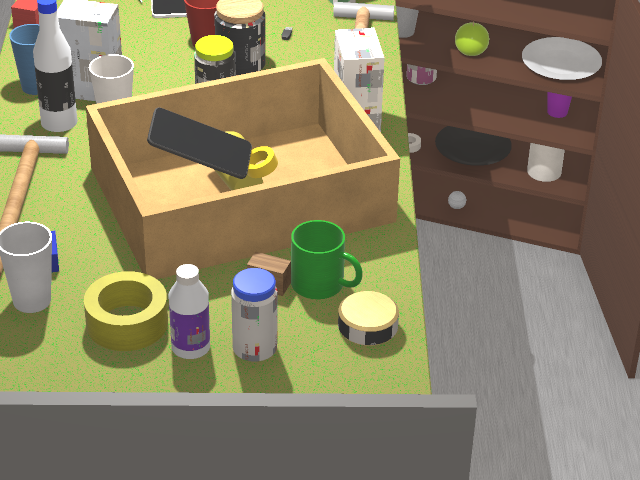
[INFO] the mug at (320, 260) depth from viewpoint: 2.23 m.
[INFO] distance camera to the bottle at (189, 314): 2.12 m.
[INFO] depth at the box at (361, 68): 2.50 m.
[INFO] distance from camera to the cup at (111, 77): 2.55 m.
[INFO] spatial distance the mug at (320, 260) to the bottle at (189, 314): 0.22 m.
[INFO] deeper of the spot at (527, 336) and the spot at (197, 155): The spot at (527, 336).
